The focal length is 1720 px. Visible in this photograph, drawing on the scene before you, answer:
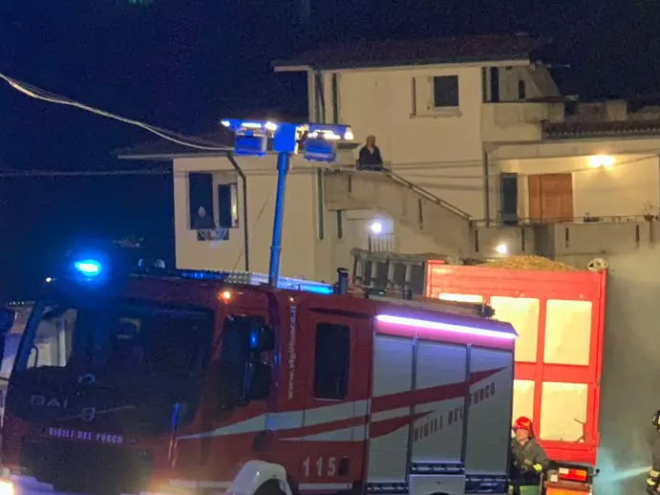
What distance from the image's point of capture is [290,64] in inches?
1961

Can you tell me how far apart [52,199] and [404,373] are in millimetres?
40147

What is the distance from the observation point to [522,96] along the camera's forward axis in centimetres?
4996

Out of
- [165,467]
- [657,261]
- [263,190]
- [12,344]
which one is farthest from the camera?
[263,190]

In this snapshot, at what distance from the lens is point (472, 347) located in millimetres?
18322

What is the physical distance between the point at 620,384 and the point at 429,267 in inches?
185

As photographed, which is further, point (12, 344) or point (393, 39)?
point (393, 39)

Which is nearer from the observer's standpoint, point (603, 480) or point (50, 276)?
point (50, 276)

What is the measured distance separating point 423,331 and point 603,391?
293 inches

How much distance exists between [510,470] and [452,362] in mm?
2478

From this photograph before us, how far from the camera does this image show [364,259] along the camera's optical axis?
23.9 metres

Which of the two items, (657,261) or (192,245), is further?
(192,245)

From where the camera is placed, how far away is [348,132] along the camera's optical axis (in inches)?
970

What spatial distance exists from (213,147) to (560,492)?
15263 millimetres

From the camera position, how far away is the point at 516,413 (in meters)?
22.9

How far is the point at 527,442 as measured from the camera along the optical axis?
21453 millimetres

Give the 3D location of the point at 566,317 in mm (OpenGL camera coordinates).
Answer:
(3033, -908, -22515)

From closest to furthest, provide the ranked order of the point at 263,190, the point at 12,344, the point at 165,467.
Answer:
the point at 165,467
the point at 12,344
the point at 263,190

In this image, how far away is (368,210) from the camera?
149 ft

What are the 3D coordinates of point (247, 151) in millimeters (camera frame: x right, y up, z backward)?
(-1083, 1266, -22707)

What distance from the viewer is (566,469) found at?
2239 centimetres

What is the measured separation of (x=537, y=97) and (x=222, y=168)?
380 inches

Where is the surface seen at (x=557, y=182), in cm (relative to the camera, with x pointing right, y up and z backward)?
(631, 179, -4896)
